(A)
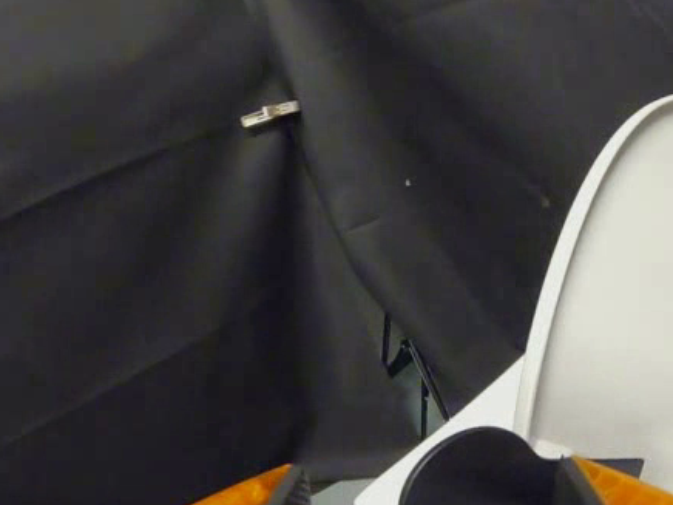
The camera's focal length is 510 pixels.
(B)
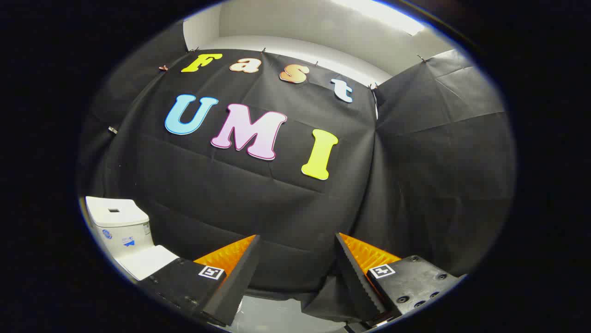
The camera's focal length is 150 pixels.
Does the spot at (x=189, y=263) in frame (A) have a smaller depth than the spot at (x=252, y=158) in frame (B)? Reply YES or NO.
NO

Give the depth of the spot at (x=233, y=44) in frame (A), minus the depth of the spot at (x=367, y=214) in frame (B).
4.8 inches

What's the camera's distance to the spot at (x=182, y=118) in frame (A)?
approximately 33.4 inches

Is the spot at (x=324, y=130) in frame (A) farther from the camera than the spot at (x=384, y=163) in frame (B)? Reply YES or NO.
YES

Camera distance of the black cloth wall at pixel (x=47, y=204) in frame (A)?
approximately 28.5 inches

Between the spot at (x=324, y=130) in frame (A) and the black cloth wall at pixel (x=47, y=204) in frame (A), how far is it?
approximately 21.1 inches

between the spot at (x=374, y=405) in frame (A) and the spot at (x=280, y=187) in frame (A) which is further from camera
the spot at (x=374, y=405) in frame (A)

